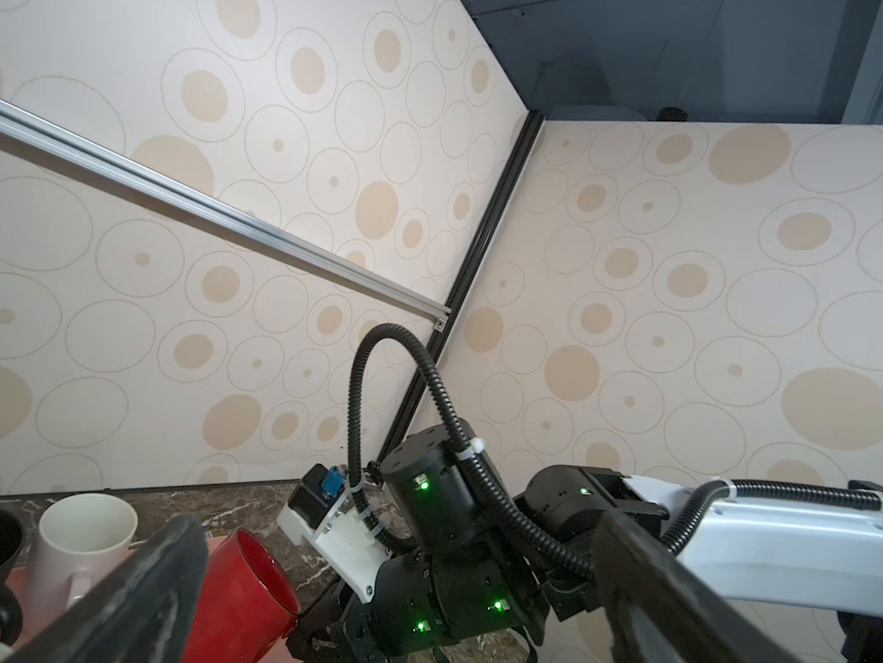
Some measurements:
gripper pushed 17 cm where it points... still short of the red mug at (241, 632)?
no
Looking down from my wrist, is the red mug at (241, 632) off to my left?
yes
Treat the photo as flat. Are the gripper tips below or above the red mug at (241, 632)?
above
